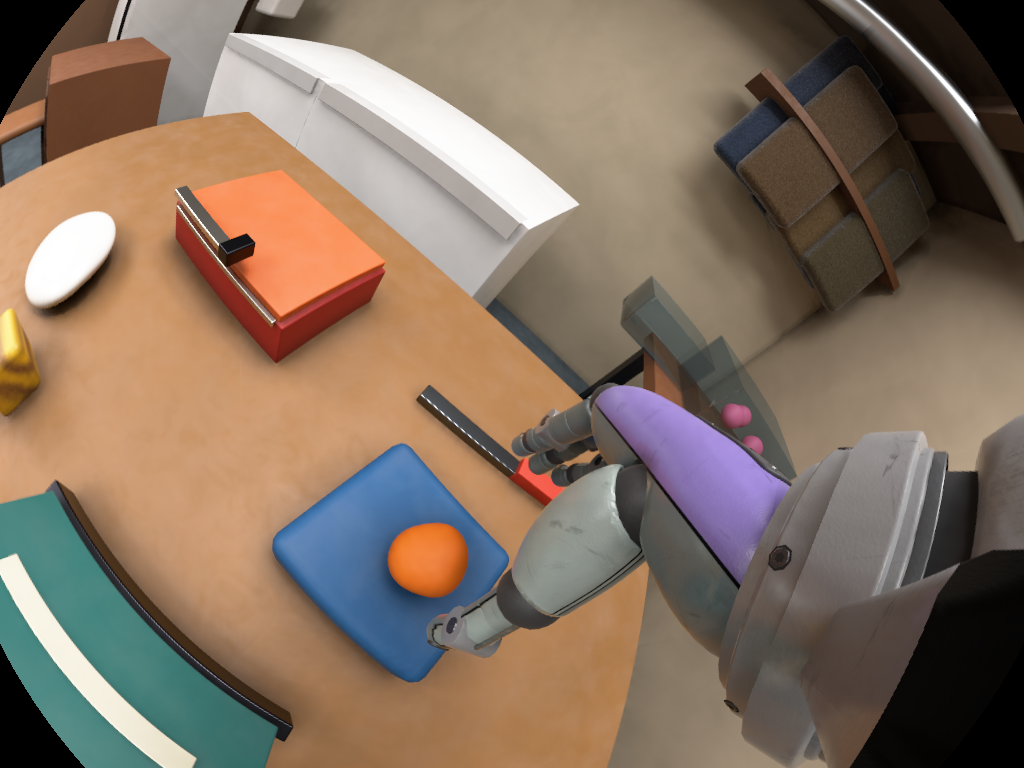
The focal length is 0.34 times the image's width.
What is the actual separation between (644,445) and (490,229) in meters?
0.69

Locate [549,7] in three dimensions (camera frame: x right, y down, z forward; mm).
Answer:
(191, -1921, 1000)

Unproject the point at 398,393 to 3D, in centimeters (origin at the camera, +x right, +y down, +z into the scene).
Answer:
(-12.5, 1.0, 36.7)

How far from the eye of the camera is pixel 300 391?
11.49 inches

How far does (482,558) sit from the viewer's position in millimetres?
266

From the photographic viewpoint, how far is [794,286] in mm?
1402

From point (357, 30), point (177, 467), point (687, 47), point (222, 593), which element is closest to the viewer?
point (222, 593)

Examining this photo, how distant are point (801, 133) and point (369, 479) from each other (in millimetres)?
1760

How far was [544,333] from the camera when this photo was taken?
211.7 centimetres

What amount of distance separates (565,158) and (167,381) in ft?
6.01

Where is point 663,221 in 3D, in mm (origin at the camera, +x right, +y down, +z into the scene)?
(774, -830, 1518)

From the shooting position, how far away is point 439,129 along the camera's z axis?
748 mm

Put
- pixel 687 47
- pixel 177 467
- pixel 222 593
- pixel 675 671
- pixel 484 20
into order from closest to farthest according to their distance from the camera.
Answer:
pixel 222 593 → pixel 177 467 → pixel 675 671 → pixel 687 47 → pixel 484 20

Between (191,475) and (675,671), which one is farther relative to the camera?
(675,671)

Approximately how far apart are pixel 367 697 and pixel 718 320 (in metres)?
2.07

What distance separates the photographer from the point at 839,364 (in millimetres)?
1088

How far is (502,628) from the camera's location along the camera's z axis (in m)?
0.09

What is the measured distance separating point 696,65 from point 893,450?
6.539 ft

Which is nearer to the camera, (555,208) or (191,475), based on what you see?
(191,475)

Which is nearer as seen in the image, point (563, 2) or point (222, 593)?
point (222, 593)

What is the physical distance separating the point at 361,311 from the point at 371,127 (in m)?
0.56

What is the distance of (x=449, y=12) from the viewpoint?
1109mm

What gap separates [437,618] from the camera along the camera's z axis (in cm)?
11.6
